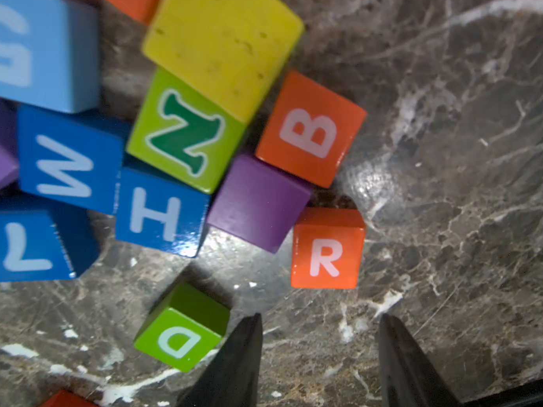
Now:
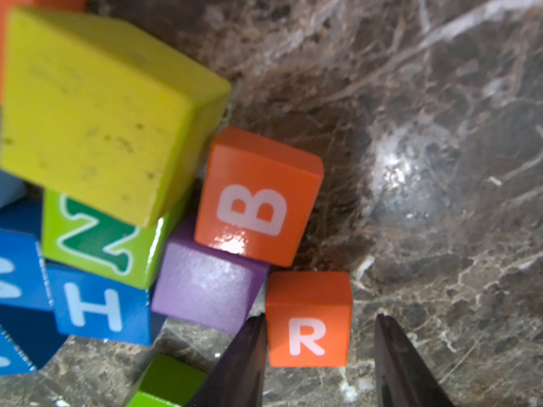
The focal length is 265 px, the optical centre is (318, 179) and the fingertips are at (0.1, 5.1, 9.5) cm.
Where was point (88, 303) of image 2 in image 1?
[150, 210]
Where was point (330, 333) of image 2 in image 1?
[345, 255]
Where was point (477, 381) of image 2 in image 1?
[453, 326]
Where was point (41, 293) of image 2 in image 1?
[108, 196]
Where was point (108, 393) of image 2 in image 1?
[121, 323]
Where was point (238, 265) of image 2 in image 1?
[288, 182]
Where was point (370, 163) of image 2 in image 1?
[395, 116]
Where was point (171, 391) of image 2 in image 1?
[195, 310]
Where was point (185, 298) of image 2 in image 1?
[238, 211]
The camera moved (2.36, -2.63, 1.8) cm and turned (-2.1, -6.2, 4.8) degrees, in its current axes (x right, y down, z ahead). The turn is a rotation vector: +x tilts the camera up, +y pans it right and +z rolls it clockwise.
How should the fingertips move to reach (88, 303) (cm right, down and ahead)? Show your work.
In image 1: (150, 210)
Lens distortion: small
Corrected for the turn = (150, 210) rotated by (2.1, 6.2, -4.8) degrees = (191, 211)
Parallax in x = 191 − 88 = 103 px
Pixels from centre = 191 − 318 = -127 px
Depth = (focal length × move right − pixels from centre × move ahead) ÷ parallax = (265 × 2.36 − (-127) × 1.8) ÷ 103 = (625.4 − (-228.6)) ÷ 103 = 854 ÷ 103 = 8.3 cm
Right of the camera ≈ -7.2 cm
Down from the camera ≈ 3.6 cm
From the fingertips = (right, down, depth) − fingertips = (-7.2, 3.6, 8.3) − (0.1, 5.1, 9.5) = (-7.3, -1.5, -1.2) cm
Would closing now pinch that exact spot? no
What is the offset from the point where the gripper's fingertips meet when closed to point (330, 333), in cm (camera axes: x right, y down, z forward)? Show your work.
In image 1: (345, 255)
Lens distortion: small
Corrected for the turn = (345, 255) rotated by (2.1, 6.2, -4.8) degrees = (380, 242)
Parallax in y = 242 − 333 = -91 px
Pixels from centre = 242 − 179 = 63 px
Depth = (focal length × move down − pixels from centre × move ahead) ÷ parallax = (265 × (-2.63) − 63 × 1.8) ÷ (-91) = (-696.95 − 113.4) ÷ (-91) = -810.35 ÷ (-91) = 8.9 cm
Right of the camera ≈ 0.4 cm
Down from the camera ≈ 4.8 cm
From the fingertips = (right, down, depth) − fingertips = (0.4, 4.8, 8.9) − (0.1, 5.1, 9.5) = (0.3, -0.3, -0.6) cm
Would closing now pinch that exact spot? yes
